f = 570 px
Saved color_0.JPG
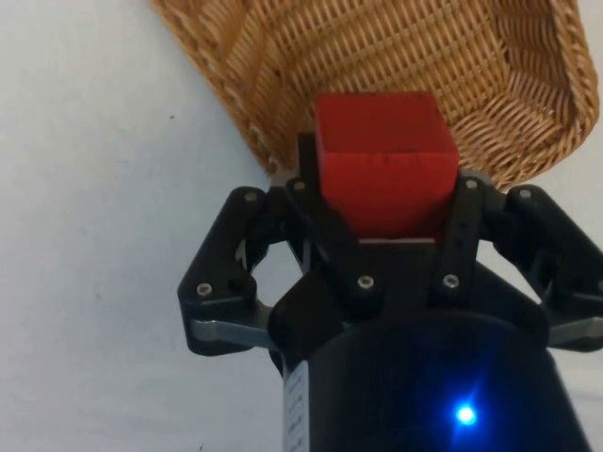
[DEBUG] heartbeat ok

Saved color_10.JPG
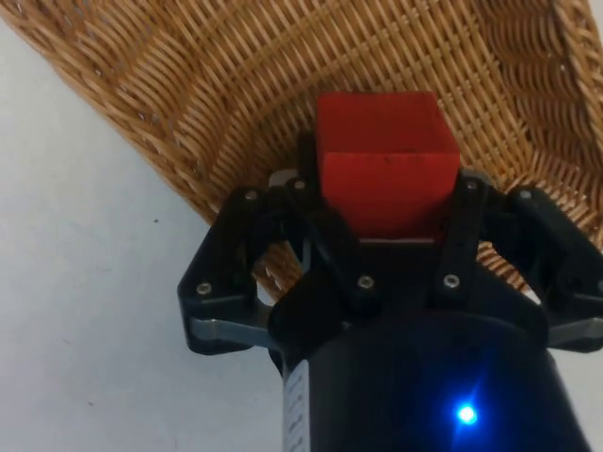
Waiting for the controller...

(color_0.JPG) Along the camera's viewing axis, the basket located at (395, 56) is 36 cm out.
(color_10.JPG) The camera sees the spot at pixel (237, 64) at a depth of 28 cm.
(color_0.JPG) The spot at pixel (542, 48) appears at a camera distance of 34 cm.
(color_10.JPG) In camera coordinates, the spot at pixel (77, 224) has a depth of 34 cm.
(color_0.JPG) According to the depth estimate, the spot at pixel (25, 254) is 45 cm from the camera.
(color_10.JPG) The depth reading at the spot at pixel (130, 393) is 44 cm.
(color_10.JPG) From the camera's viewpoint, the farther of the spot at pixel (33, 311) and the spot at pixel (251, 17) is the spot at pixel (33, 311).
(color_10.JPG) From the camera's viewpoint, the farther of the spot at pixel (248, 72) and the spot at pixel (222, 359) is the spot at pixel (222, 359).
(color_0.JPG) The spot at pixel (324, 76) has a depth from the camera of 36 cm.
